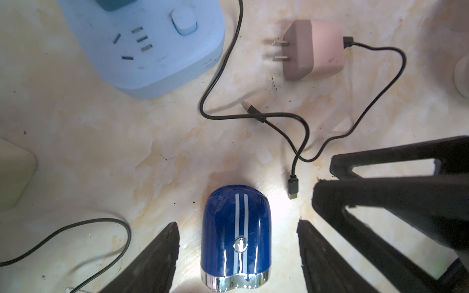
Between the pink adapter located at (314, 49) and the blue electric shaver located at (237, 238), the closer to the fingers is the blue electric shaver.
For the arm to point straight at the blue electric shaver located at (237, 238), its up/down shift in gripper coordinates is 2.6 cm down.
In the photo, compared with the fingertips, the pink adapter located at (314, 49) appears higher.
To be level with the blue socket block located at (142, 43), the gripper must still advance 6.8 cm.
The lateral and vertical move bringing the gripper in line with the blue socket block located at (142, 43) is 6.5 cm to the left and 9.4 cm up.
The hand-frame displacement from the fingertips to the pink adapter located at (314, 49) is 6.7 cm to the right, 9.0 cm up and 9.4 cm forward.
